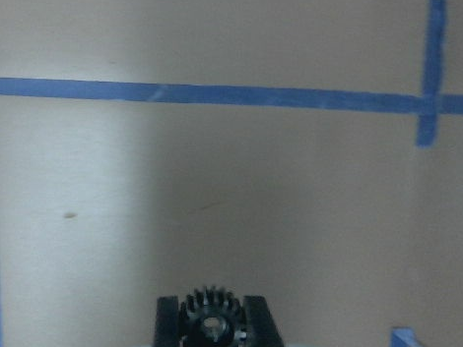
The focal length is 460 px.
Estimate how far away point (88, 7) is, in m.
0.26
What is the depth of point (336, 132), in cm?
24.9
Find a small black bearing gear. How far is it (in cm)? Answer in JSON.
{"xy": [210, 315], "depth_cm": 14.4}
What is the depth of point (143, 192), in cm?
27.3
